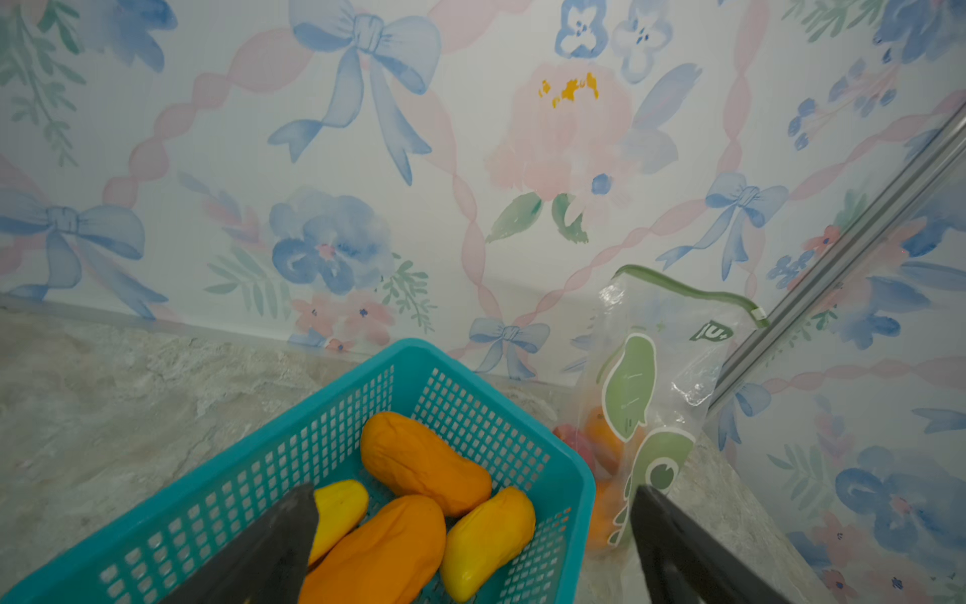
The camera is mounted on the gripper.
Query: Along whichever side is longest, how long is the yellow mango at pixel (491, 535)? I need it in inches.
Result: 4.4
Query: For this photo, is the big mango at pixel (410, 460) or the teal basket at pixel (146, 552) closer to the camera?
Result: teal basket
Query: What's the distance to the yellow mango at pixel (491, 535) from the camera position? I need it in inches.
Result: 12.7
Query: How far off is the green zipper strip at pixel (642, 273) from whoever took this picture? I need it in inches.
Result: 13.4
